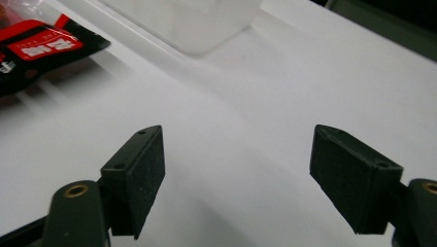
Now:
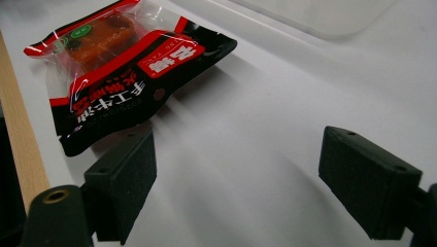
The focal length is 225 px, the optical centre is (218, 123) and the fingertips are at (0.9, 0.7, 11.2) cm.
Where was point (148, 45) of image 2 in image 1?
[23, 32]
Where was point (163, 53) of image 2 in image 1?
[39, 41]
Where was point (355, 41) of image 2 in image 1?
[205, 58]
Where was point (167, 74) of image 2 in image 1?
[41, 59]
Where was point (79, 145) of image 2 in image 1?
out of view
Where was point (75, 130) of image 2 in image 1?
out of view
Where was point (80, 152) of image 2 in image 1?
out of view
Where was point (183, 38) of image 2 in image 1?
[63, 32]
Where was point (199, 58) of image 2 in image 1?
[76, 50]
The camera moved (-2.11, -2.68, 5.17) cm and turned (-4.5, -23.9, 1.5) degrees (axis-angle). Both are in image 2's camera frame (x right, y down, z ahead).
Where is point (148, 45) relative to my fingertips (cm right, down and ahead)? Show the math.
Match in image 1: (23, 32)
Lens distortion: small
Without the rotation = (23, 32) rotated by (4.5, 23.9, -1.5) degrees = (144, 36)
Parallax in y = 36 - 45 = -9 px, too small to triangulate
Depth by eye: about 15.8 cm
Right of the camera = (x - centre x) * depth / focal length = (148 - 218) * 15.8 / 225 = -4.9 cm
Down from the camera = (y - centre y) * depth / focal length = (45 - 123) * 15.8 / 225 = -5.5 cm
Offset = (right, down, depth) - fingertips = (-4.9, -5.5, 15.8) - (0.9, 0.7, 11.2) = (-5.8, -6.2, 4.6) cm
Would the fingertips close on that exact spot? no
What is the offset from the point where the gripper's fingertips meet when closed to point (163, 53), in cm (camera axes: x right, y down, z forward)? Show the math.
Match in image 1: (39, 41)
Lens distortion: small, but the parallax is too slight for a reliable depth
Depth by eye: about 15.4 cm
Right of the camera = (x - centre x) * depth / focal length = (163 - 218) * 15.4 / 225 = -3.8 cm
Down from the camera = (y - centre y) * depth / focal length = (53 - 123) * 15.4 / 225 = -4.8 cm
Offset = (right, down, depth) - fingertips = (-3.8, -4.8, 15.4) - (0.9, 0.7, 11.2) = (-4.7, -5.5, 4.2) cm
Would the fingertips close on that exact spot? no
